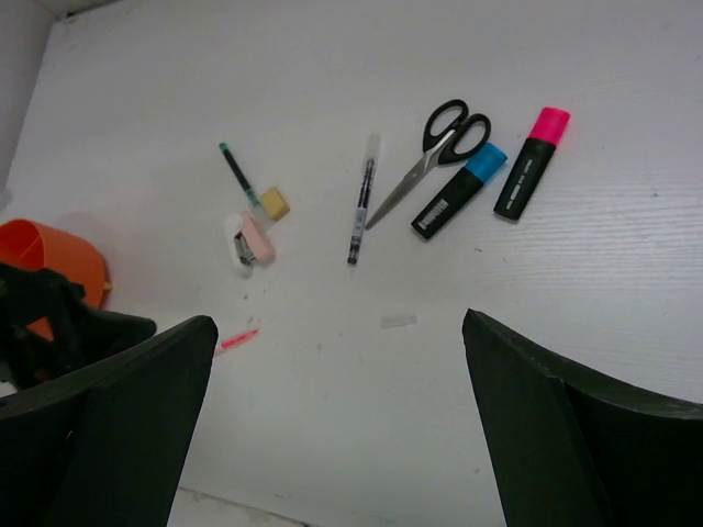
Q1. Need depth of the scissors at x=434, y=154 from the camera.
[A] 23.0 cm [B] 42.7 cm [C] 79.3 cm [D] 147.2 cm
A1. B

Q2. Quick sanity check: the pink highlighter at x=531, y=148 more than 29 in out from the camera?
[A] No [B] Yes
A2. A

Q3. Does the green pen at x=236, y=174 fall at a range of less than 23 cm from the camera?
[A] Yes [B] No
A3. B

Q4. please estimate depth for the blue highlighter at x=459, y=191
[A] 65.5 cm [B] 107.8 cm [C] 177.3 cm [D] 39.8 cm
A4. D

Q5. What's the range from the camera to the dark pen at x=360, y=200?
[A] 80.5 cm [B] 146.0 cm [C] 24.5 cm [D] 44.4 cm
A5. D

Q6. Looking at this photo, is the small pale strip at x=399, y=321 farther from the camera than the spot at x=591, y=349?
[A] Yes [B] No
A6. A

